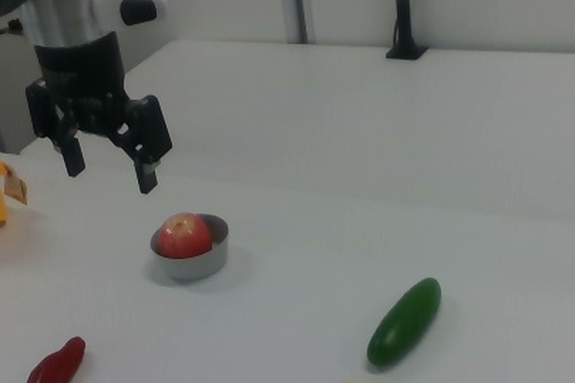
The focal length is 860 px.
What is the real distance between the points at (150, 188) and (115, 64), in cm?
13.0
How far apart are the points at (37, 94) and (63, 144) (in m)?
0.058
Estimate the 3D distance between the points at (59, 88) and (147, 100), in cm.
8.1
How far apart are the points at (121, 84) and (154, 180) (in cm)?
10.3
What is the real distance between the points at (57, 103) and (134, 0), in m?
0.145
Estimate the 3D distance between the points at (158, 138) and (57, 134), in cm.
11.3
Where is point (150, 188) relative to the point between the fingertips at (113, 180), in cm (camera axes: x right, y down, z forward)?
4.3, 1.0, -3.0
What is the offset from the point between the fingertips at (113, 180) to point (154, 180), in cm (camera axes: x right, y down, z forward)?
4.7, 0.2, -2.9
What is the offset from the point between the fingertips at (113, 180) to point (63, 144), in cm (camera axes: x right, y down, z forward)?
-4.8, -3.5, -1.4
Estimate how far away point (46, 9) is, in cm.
73.6
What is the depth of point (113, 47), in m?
0.794
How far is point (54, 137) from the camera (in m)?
0.878
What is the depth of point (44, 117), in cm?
87.1
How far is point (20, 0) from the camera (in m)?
0.677
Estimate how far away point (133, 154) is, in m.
0.838
